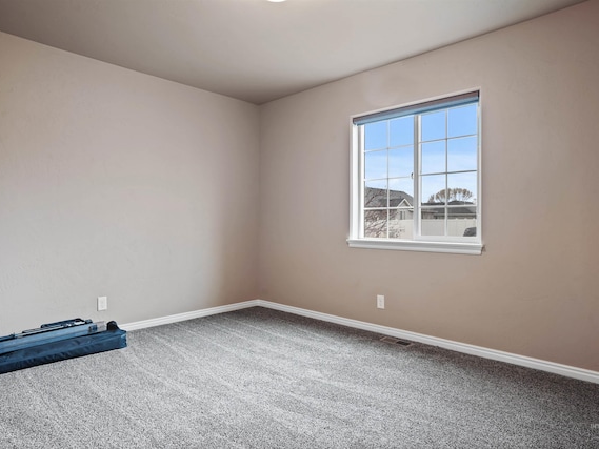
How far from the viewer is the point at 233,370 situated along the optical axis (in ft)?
8.96

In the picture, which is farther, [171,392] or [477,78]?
[477,78]

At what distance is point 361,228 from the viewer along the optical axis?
394 centimetres

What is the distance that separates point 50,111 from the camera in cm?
324

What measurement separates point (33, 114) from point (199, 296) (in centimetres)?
225

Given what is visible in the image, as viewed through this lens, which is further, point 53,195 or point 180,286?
point 180,286

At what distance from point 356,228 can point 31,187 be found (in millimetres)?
2841

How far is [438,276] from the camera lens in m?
3.24

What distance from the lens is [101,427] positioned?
77.1 inches

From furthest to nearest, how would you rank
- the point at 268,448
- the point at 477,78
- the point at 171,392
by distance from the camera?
the point at 477,78, the point at 171,392, the point at 268,448

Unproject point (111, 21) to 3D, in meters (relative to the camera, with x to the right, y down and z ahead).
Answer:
(-1.35, -1.45, 2.81)

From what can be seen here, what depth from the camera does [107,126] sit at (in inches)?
141

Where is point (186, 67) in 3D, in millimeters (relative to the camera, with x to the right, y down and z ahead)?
(-1048, -1460, 3652)

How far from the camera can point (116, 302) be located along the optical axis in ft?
11.9

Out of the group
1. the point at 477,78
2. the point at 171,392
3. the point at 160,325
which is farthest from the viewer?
the point at 160,325

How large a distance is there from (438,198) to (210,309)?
8.74 ft

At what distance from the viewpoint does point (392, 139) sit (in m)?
3.70

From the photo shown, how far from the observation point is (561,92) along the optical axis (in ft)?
8.61

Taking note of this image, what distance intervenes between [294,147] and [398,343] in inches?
92.9

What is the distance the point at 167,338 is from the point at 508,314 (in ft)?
9.15

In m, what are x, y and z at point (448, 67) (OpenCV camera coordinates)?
(1.22, -1.28, 3.17)

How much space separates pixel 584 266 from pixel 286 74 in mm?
2920

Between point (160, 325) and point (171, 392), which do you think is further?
point (160, 325)
